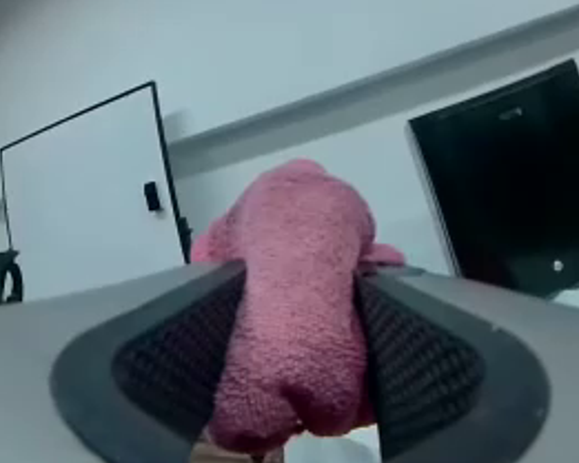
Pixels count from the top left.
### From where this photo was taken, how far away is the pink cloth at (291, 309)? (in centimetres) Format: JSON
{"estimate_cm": 10.8}

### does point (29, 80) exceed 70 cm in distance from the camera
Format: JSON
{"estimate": true}

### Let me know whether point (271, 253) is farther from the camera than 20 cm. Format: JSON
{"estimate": false}

